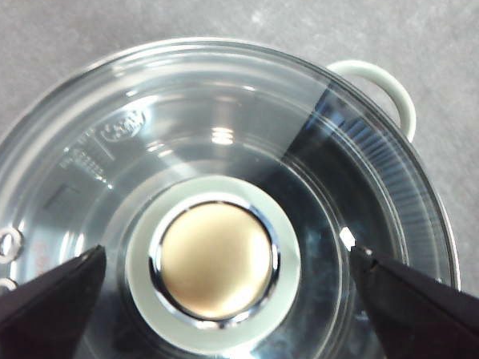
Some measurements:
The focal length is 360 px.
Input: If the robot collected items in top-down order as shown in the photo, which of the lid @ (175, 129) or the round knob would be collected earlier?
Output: The lid.
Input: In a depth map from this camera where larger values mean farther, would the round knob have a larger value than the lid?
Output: No.
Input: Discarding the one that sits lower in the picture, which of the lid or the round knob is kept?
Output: The lid.
